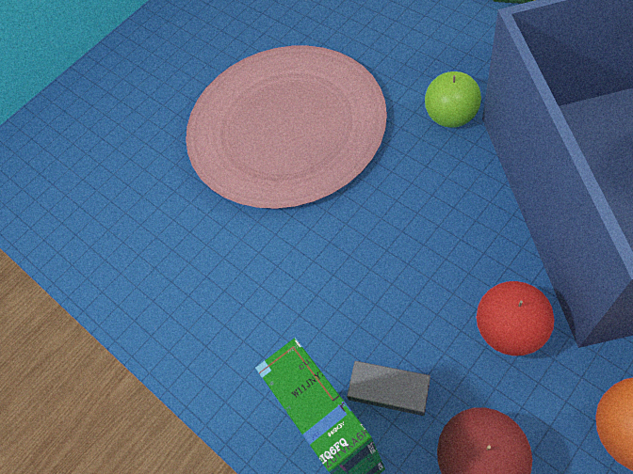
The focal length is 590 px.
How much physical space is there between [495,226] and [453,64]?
247 millimetres

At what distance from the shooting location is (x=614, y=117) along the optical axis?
69.6 centimetres

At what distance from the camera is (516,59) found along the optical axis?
56.1 cm

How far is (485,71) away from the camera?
2.497ft

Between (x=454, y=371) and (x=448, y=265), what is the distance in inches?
4.59

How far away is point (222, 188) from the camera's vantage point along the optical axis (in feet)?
2.366

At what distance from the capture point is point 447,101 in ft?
2.233

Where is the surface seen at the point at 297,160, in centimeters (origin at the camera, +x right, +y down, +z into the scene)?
(-2.4, -9.6, 73.6)

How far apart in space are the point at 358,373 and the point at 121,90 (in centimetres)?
53.6

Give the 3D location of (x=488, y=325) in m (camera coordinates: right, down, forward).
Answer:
(0.162, 0.084, 0.554)

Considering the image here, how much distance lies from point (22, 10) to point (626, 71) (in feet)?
2.512

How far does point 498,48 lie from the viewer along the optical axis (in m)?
0.604

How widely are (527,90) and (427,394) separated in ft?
0.999

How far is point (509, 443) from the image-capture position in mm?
485

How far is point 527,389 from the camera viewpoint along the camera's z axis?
0.570 meters

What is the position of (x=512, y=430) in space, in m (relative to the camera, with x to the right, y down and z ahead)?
(0.166, 0.163, 0.495)

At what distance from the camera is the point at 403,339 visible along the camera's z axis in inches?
24.14

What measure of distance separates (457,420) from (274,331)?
0.219 meters
